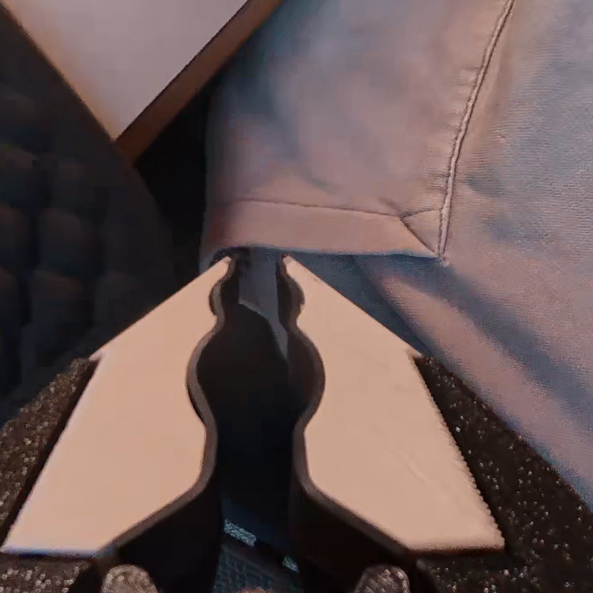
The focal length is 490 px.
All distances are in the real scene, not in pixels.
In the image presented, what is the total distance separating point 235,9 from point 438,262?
116 millimetres

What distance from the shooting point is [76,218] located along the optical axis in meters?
0.132

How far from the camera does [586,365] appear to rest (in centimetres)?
13.6

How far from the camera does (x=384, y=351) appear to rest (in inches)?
3.94

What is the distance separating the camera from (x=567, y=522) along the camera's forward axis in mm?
68

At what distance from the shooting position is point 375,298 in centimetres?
17.3

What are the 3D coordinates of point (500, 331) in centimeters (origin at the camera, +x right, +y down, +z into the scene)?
(5.9, 1.1, 14.7)

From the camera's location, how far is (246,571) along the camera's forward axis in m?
0.189

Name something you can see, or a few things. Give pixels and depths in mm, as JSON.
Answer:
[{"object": "garment", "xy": [538, 123], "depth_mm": 152}]

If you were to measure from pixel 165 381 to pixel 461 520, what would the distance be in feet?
0.174

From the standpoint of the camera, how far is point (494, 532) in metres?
0.066

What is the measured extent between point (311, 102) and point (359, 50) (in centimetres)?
2.5

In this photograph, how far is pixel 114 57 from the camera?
162 mm

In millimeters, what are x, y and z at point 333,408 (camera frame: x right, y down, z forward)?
(6, 20, 85)
